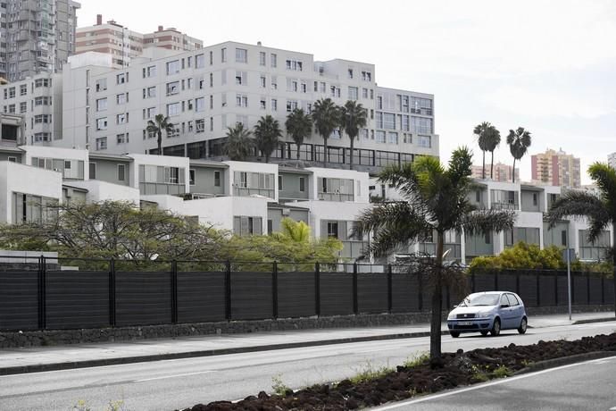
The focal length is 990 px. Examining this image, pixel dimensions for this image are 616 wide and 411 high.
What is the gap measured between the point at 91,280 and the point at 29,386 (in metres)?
12.3

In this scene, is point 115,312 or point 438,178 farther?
point 115,312

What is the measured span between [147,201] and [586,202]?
35.8 m

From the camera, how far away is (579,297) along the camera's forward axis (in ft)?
193

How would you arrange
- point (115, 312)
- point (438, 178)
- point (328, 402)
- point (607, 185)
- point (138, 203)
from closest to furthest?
point (328, 402)
point (438, 178)
point (115, 312)
point (607, 185)
point (138, 203)

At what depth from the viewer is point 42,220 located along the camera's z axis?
44188 mm

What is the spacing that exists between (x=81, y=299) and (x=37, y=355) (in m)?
4.91

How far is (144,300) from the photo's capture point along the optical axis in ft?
100

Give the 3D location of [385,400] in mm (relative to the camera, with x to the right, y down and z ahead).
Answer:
(1023, 2585, 13102)

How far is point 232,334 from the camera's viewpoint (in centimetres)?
3297

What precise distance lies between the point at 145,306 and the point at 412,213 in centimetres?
1399

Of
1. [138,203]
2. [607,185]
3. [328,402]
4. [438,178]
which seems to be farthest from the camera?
[138,203]

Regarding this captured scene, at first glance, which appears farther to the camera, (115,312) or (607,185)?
(607,185)

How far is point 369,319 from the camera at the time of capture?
4047 centimetres

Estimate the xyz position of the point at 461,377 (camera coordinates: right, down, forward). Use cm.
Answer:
(237, 266, 1531)

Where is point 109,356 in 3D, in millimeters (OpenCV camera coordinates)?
(-4625, 3523, 23016)

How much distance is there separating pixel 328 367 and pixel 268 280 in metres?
16.3

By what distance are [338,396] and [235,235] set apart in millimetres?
35268

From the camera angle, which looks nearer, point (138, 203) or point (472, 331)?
point (472, 331)

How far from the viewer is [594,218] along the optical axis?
144ft

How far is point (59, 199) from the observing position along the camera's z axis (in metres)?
51.6

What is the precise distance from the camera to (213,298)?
3309cm

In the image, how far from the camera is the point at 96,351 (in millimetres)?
24906
